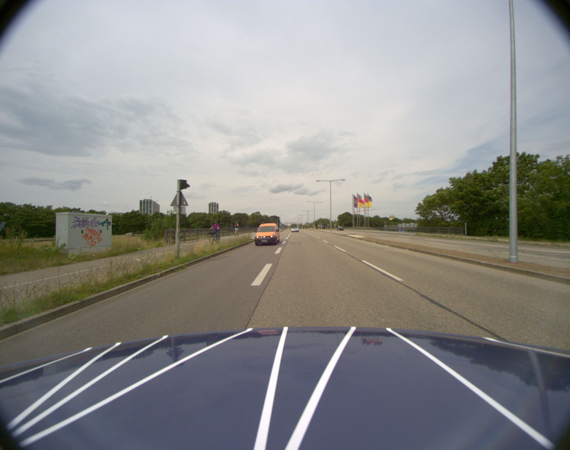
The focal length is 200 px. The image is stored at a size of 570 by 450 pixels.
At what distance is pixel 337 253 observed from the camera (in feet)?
36.2

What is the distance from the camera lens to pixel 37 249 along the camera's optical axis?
9.30 meters

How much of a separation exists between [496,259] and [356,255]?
233 inches

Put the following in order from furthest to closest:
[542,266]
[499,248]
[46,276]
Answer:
[499,248] → [542,266] → [46,276]

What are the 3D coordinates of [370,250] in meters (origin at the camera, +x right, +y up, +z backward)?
(5.11, -1.41, -12.06)

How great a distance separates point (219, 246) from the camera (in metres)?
12.6

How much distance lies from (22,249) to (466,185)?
38623mm

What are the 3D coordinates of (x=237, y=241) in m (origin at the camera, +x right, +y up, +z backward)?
(-3.90, -1.15, -16.09)

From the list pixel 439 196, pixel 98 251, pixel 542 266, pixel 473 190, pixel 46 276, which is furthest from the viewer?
pixel 439 196

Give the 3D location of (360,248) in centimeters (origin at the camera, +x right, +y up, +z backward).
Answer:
(488, -140, -1312)

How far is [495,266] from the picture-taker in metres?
6.62

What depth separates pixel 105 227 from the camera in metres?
10.9

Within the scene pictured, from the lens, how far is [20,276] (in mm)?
6362

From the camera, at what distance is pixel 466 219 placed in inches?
1100

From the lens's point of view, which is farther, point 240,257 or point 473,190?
point 473,190

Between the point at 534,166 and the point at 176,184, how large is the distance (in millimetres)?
34866

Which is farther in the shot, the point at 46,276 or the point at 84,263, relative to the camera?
the point at 84,263

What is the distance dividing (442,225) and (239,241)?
3340 cm

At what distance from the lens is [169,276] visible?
6908 mm

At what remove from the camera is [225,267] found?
8.28 metres

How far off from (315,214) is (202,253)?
6587 cm

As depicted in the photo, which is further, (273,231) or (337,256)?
(273,231)

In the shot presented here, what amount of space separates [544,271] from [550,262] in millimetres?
4183
